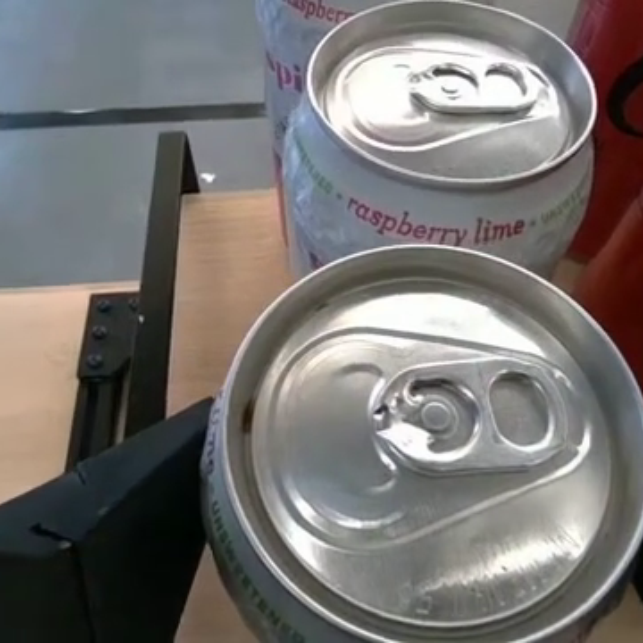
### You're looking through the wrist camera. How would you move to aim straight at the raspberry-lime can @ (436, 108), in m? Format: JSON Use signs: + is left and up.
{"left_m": -0.005, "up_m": 0.057}

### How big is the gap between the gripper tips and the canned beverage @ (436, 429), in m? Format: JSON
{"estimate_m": 0.033}

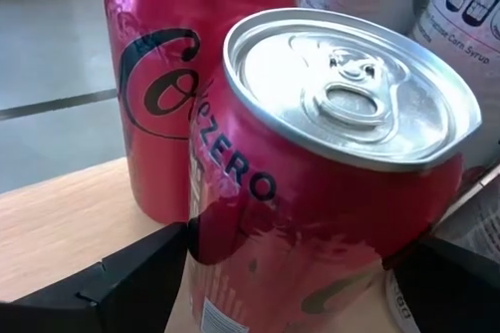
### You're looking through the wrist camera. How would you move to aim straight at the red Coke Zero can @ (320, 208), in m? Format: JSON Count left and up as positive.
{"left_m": -0.002, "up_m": 0.028}

